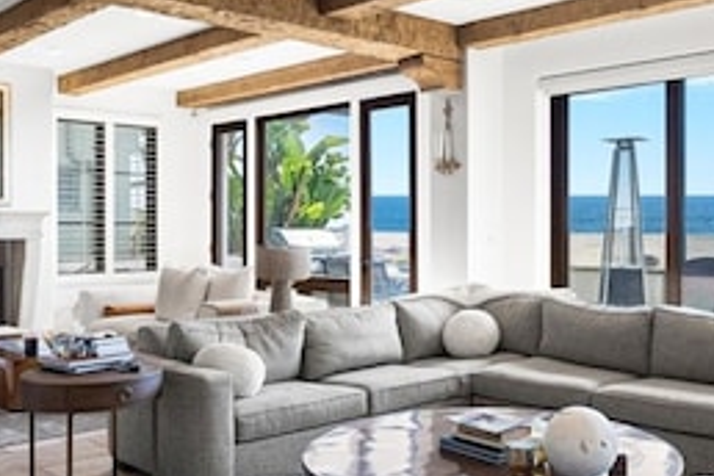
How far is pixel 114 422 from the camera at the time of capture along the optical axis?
13.8ft

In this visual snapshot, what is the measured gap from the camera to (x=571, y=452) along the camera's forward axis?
2.69 meters

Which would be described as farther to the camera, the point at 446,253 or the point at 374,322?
the point at 446,253

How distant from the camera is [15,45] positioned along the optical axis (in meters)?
6.42

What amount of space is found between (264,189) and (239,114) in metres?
0.84

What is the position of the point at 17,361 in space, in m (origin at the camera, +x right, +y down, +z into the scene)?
(-2.02, 0.73, 5.51)

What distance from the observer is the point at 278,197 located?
30.5ft

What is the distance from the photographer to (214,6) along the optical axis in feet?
16.6

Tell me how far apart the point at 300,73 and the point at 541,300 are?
3693mm

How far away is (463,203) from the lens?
6.65 m

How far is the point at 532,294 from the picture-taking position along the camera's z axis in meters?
5.43

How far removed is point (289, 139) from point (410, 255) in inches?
85.0

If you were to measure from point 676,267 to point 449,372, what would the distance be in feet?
7.18

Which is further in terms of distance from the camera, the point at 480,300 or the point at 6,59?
the point at 6,59

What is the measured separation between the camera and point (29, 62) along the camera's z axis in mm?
8072

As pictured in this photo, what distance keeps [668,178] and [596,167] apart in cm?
68

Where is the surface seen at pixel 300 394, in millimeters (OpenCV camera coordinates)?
(-257, 738, 4247)

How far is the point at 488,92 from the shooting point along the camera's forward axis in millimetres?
6770

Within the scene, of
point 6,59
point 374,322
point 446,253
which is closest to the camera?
point 374,322

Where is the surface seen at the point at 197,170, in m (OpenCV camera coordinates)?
(-1.77, -0.77, 10.12)

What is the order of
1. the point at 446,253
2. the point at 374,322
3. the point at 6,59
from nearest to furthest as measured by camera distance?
the point at 374,322 → the point at 446,253 → the point at 6,59

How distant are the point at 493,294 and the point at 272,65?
363cm
